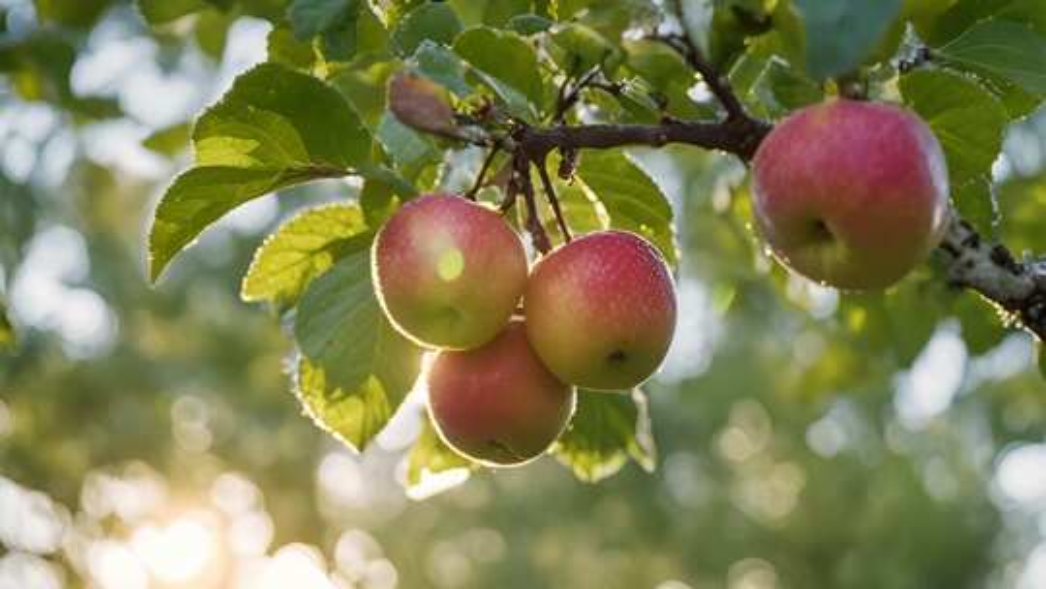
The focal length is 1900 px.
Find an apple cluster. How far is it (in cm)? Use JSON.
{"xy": [520, 322], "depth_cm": 75.9}
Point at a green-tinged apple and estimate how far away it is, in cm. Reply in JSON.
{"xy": [851, 192], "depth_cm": 63.1}
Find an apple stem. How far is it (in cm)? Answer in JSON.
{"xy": [529, 198], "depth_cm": 75.2}
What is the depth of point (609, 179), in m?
0.803
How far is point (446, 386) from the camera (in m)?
0.760
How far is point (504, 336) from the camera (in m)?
0.753
